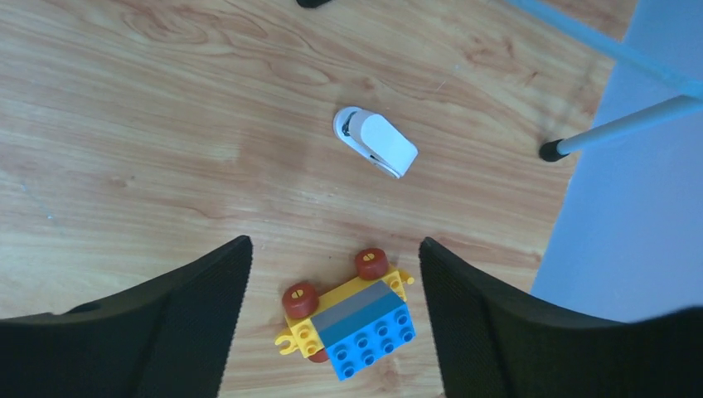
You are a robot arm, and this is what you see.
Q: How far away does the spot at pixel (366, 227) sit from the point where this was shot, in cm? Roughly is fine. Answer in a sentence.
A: Seen from the camera, the spot at pixel (366, 227) lies at a depth of 30 cm.
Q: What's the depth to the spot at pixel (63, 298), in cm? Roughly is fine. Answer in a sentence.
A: The camera is separated from the spot at pixel (63, 298) by 23 cm.
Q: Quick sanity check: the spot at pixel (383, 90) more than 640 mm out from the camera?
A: Nope
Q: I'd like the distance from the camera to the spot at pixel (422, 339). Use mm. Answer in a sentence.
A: The distance from the camera to the spot at pixel (422, 339) is 357 mm.
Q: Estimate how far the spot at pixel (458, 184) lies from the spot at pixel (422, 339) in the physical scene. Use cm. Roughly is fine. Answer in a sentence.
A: The actual distance between the spot at pixel (422, 339) and the spot at pixel (458, 184) is close to 16 cm.
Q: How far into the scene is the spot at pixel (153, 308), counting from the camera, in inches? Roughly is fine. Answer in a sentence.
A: The z-distance from the camera to the spot at pixel (153, 308) is 3 in.
